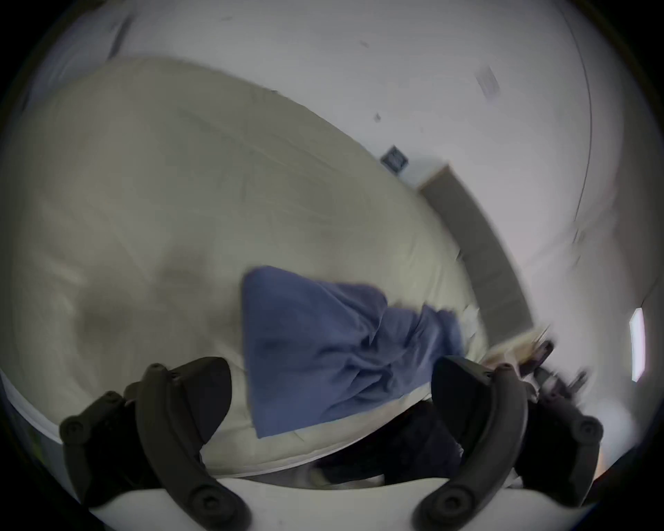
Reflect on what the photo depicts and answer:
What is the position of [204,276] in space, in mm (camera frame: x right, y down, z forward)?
(-114, 9, 153)

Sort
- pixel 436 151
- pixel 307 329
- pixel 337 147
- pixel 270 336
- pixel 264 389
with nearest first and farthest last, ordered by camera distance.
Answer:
pixel 264 389 < pixel 270 336 < pixel 307 329 < pixel 337 147 < pixel 436 151

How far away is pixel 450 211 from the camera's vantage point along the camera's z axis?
40.71 inches

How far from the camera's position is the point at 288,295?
7.28 inches

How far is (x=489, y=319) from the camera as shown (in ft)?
2.391

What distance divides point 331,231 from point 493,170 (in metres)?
1.861

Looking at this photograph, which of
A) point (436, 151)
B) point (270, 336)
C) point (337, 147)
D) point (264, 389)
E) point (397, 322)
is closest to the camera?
point (264, 389)

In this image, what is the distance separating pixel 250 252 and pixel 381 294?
0.187 meters

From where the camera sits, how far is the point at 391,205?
1.957 feet

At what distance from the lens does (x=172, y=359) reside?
4.09 inches

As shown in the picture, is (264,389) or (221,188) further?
(221,188)

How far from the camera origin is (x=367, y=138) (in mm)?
1013

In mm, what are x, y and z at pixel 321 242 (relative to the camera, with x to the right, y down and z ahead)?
(-16, -34, 281)

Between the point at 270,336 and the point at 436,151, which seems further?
the point at 436,151

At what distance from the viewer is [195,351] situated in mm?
119

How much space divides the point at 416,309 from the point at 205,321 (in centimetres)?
38.6

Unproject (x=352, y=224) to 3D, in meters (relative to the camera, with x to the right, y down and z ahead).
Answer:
(0.039, -0.080, 0.367)

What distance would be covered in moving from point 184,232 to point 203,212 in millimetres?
34

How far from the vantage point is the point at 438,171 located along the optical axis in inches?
45.54

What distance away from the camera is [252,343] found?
151 millimetres

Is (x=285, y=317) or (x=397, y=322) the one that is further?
(x=397, y=322)

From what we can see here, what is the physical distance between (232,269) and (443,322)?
1.182ft

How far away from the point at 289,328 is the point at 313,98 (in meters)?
1.097
